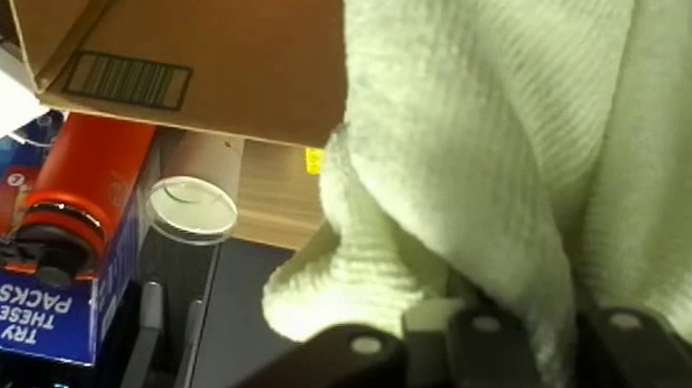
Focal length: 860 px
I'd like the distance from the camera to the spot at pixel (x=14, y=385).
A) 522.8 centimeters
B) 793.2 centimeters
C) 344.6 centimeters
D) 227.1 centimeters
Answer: D) 227.1 centimeters
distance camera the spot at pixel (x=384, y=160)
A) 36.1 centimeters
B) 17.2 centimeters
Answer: B) 17.2 centimeters
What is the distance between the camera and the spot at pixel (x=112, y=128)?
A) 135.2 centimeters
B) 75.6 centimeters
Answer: B) 75.6 centimeters
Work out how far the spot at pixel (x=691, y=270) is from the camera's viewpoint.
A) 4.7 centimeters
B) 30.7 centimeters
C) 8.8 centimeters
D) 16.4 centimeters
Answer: D) 16.4 centimeters
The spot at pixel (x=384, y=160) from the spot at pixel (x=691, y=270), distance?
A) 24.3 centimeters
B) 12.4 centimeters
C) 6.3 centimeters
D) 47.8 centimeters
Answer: C) 6.3 centimeters
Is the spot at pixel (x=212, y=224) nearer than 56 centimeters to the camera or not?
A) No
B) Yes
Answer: A) No
